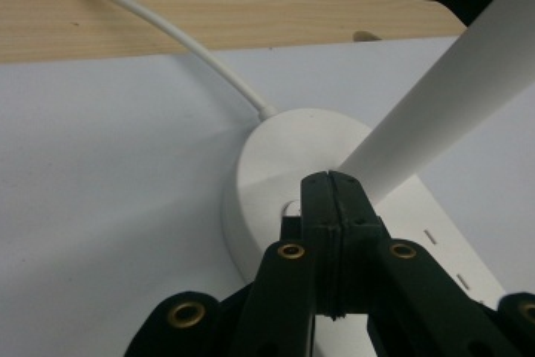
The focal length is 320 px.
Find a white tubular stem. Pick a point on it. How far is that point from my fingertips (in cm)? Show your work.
Where the fingertips would meet: at (324, 200), depth ~ 11.4 cm
White tubular stem: at (525, 33), depth ~ 7.1 cm
Ahead = object depth - fingertip depth = 7.1 - 11.4 = -4.3 cm
Right of the fingertips ~ 4.1 cm
Down from the fingertips ~ -4.0 cm
Straight-line distance = sqrt(ahead**2 + right**2 + down**2) = sqrt((-4.3)**2 + 4.1**2 + (-4.0)**2) = 7.2 cm
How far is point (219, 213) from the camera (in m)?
0.15
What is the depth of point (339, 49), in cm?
25.9
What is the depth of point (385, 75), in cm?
26.8
